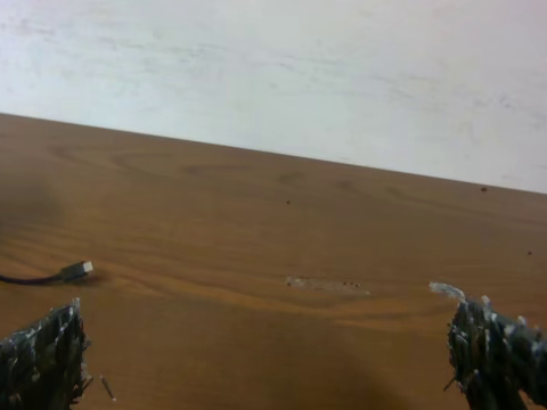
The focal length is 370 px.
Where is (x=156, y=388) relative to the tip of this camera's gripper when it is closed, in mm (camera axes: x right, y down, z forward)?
(-75, 90, 152)

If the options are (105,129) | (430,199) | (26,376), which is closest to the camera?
(26,376)

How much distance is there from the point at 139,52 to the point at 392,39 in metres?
0.373

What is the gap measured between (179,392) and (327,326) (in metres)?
0.132

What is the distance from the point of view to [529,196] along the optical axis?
624mm

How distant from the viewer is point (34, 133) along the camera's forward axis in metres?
0.550

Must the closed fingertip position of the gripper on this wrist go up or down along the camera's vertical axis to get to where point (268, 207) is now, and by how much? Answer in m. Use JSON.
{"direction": "up", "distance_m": 0.031}

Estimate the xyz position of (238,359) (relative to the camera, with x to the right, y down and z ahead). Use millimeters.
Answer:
(-26, 116, 276)

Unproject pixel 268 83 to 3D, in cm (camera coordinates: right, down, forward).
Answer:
(-0.8, -18.6, 56.4)

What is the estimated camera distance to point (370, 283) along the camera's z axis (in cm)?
37.5

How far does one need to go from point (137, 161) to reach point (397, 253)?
36.9cm

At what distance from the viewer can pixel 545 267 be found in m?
0.450

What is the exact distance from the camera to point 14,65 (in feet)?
1.835

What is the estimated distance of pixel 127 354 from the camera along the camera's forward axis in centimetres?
26.4

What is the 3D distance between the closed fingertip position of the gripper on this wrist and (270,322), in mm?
226

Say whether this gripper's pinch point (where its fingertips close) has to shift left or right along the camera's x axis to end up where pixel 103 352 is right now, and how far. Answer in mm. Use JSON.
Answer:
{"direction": "left", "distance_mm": 120}

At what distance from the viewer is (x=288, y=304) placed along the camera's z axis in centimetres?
33.3

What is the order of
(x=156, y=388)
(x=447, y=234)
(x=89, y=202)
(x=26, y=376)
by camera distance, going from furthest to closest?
(x=447, y=234), (x=89, y=202), (x=156, y=388), (x=26, y=376)

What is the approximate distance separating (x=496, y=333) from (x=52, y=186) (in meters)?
0.479

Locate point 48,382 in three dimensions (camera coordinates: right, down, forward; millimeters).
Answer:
(-51, 41, 82)

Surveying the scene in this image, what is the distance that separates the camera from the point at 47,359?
3.15 inches

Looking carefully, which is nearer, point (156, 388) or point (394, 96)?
point (156, 388)

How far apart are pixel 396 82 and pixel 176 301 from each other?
1.494ft

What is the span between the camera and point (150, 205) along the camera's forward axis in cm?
43.2

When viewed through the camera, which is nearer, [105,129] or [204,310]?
[204,310]

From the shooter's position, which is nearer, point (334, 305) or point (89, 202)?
point (334, 305)

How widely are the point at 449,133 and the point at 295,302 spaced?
0.425m
